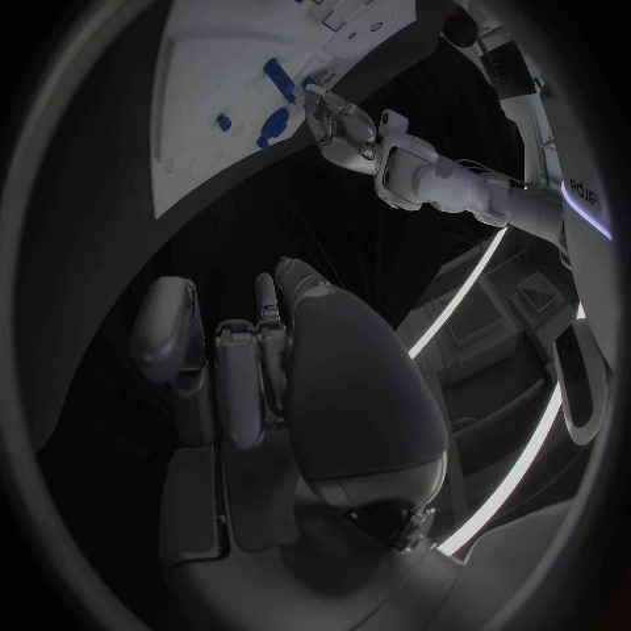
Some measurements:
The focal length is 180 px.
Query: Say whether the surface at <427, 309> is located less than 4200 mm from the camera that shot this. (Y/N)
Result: Y
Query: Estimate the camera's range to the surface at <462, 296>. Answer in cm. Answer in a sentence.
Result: In this image, the depth of the surface at <462, 296> is roughly 137.3 cm.
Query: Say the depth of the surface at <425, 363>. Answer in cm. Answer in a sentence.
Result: The distance between the lens and the surface at <425, 363> is 192.7 cm.
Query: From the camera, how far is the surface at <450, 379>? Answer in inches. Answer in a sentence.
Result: In camera coordinates, the surface at <450, 379> has a depth of 66.9 in.
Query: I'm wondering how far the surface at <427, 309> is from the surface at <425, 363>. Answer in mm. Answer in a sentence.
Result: In the real scene, the surface at <425, 363> and the surface at <427, 309> are separated by 621 mm, point to point.
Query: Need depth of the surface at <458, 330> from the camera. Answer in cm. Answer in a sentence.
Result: From the lens, the surface at <458, 330> is about 181.7 cm away.
